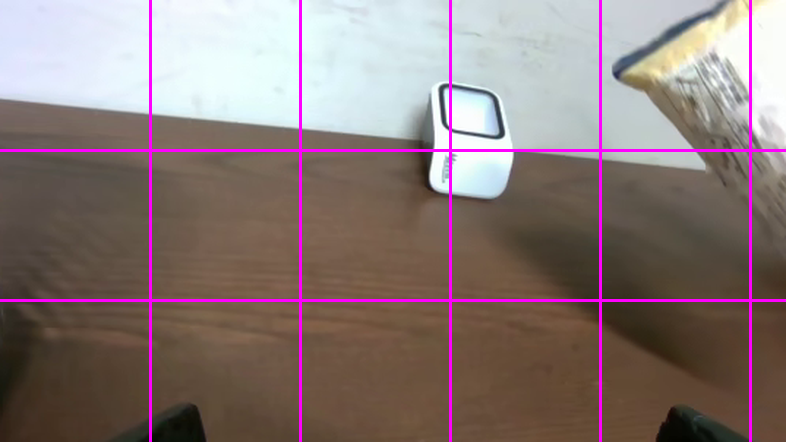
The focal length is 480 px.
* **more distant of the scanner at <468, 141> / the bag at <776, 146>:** The scanner.
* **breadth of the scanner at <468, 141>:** 9cm.
